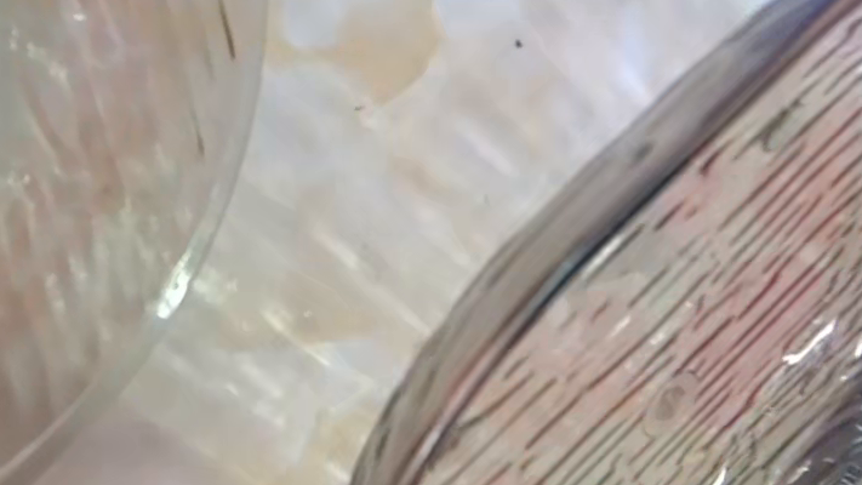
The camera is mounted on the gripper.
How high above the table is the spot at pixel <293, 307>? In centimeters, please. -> It's 0.0 cm up.
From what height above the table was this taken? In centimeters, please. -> The camera is at 10.6 cm.
